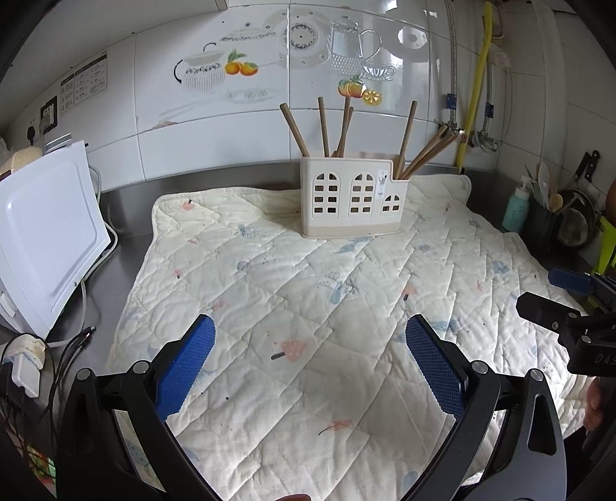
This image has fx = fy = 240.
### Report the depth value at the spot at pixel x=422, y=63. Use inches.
Looks like 14.9 inches.

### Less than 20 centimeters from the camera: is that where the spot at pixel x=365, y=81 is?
nope

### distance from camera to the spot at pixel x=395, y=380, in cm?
Close to 19.3 centimeters.

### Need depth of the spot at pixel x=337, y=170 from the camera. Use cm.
Approximately 35.3 centimeters.

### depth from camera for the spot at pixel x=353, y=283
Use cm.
It's about 31.5 centimeters away.

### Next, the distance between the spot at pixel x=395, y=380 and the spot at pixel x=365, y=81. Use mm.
Approximately 521 millimeters.

